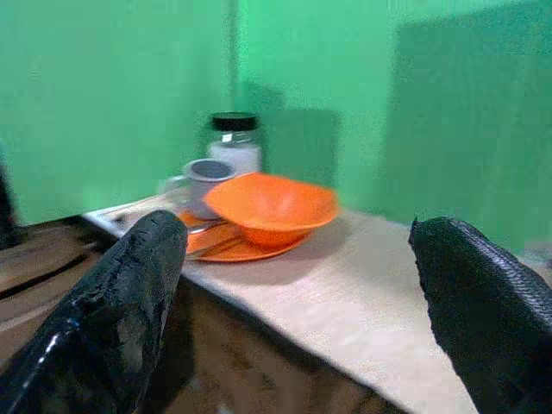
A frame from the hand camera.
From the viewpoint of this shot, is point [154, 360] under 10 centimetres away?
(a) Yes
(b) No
a
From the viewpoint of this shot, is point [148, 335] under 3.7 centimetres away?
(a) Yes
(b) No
b
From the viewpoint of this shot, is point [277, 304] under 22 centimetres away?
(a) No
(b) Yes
a
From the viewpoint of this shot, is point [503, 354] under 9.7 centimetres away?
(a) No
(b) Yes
b
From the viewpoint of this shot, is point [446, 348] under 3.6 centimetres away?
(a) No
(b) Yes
a
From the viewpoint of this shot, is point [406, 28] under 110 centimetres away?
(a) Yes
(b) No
a
